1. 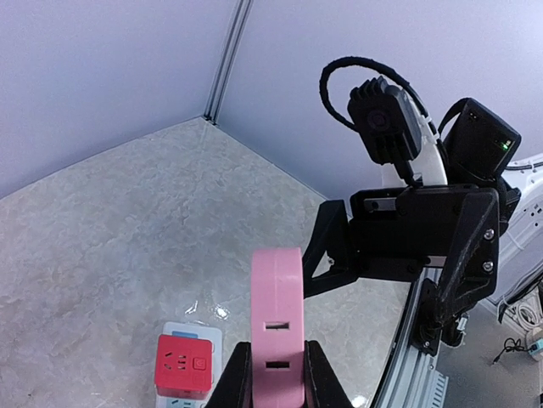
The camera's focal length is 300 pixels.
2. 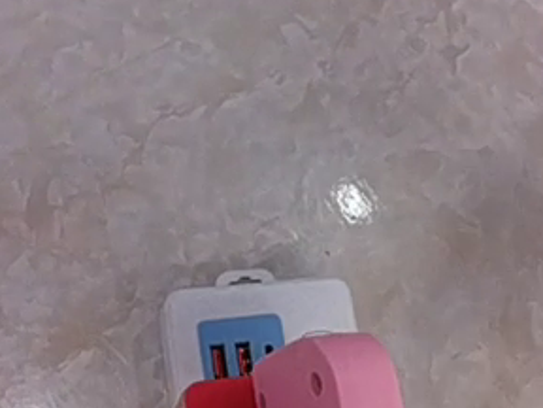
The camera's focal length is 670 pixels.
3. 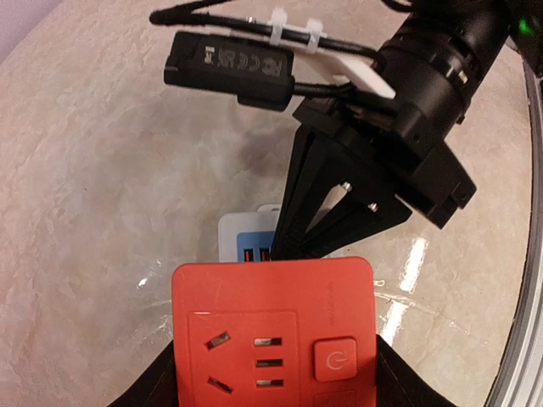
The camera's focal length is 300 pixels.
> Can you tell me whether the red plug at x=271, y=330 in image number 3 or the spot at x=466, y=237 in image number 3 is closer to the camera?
The red plug at x=271, y=330 in image number 3.
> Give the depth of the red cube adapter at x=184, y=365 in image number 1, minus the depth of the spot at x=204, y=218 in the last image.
2.0 in.
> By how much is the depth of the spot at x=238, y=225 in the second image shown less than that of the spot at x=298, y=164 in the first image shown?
19.8 in.
